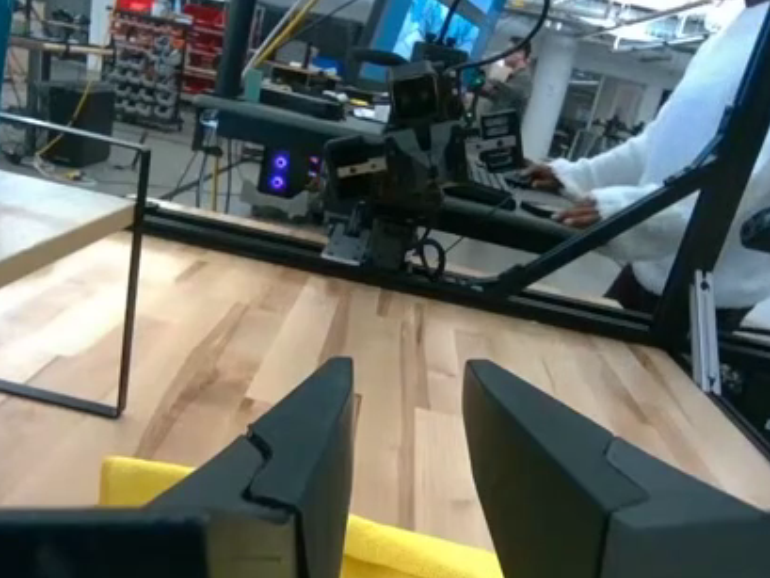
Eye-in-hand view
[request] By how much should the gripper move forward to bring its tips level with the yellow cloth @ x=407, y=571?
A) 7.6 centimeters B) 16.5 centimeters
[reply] B
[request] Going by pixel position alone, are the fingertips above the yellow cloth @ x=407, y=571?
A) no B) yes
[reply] B
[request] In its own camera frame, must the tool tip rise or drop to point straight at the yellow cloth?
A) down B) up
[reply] A
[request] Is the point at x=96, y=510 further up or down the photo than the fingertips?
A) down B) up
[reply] A
